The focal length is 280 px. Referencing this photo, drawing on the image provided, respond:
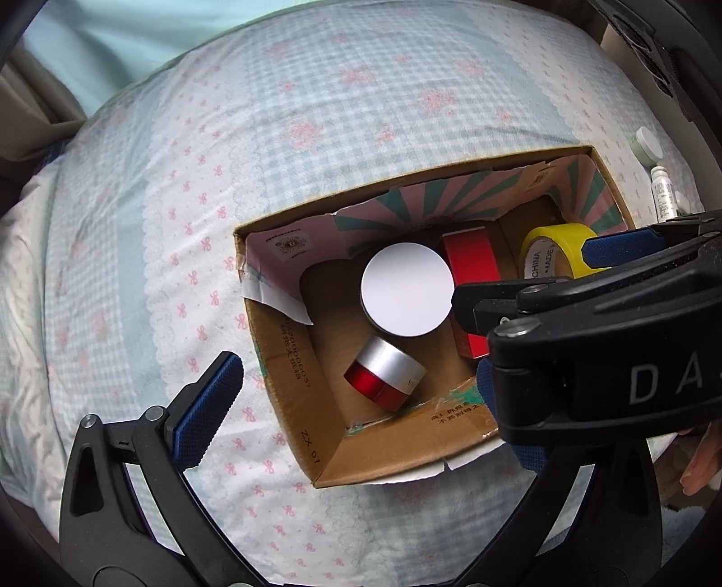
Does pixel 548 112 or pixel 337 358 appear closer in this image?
pixel 337 358

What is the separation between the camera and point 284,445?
0.22 meters

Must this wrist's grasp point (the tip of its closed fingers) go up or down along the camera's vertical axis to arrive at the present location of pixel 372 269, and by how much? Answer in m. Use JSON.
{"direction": "up", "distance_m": 0.040}

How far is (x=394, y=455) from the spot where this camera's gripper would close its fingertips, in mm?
82

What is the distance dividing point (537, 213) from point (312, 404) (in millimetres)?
286

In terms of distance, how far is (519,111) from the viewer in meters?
0.28

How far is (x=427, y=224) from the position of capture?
0.793ft

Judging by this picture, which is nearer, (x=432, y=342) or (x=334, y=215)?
(x=334, y=215)

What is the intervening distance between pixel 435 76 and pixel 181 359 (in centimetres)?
46.8

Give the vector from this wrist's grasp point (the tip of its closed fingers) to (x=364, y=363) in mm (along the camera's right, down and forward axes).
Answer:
(3, 27, 61)

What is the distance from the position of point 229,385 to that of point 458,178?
7.21 inches

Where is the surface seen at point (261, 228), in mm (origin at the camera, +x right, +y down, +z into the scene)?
(-65, -31, 171)

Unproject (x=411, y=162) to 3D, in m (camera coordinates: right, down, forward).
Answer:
(0.053, -0.120, 0.272)

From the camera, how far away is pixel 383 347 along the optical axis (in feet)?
0.63

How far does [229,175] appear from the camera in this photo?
0.28 meters

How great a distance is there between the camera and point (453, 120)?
0.28 meters

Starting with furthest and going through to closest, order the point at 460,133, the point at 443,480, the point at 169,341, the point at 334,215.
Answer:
the point at 460,133 → the point at 169,341 → the point at 443,480 → the point at 334,215

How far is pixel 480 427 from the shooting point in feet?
0.47

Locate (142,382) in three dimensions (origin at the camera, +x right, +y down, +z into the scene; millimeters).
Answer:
(-264, 128, 239)

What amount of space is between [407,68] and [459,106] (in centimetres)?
9.6

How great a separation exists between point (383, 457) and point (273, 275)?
147mm

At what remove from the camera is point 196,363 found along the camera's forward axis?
24.2 centimetres

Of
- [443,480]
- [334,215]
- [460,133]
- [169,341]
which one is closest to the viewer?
[334,215]

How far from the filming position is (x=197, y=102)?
31.1cm

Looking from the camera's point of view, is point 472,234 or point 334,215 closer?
point 334,215

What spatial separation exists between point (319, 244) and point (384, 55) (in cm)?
31.6

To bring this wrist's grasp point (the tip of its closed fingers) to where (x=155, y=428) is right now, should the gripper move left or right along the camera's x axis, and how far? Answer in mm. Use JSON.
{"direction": "left", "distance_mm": 64}
